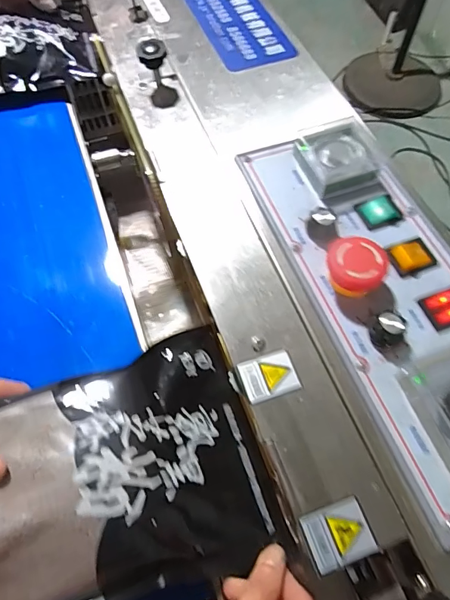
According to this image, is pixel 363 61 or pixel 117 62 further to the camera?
pixel 363 61

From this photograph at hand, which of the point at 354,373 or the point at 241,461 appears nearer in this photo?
the point at 354,373

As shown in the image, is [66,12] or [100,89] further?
[100,89]

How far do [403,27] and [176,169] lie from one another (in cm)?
183.8

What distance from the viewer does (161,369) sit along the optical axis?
33.4 centimetres

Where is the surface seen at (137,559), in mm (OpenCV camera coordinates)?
(-55, 164, 272)

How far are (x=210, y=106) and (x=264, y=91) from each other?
0.05 metres

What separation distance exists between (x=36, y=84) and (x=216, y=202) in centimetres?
34.7

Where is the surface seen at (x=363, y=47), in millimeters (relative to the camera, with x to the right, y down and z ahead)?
(654, -1184, 1977)

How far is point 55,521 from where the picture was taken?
0.26 meters

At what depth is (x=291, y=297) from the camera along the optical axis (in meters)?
0.29

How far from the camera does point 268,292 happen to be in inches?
11.53

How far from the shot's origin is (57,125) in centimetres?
56.2

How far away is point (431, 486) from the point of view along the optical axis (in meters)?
0.23

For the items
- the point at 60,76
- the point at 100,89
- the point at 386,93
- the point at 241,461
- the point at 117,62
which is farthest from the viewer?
the point at 386,93

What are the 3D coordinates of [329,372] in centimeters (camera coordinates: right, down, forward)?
(6.5, 4.5, 26.3)

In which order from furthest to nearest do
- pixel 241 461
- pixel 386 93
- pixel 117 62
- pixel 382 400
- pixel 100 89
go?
pixel 386 93, pixel 100 89, pixel 117 62, pixel 241 461, pixel 382 400

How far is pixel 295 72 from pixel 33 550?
0.43m

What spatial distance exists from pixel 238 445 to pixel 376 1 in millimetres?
2251

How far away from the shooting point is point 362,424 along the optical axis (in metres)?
0.25

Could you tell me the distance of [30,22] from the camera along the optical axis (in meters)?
0.54

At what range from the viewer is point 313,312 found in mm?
281

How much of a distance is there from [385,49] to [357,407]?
1.96 metres
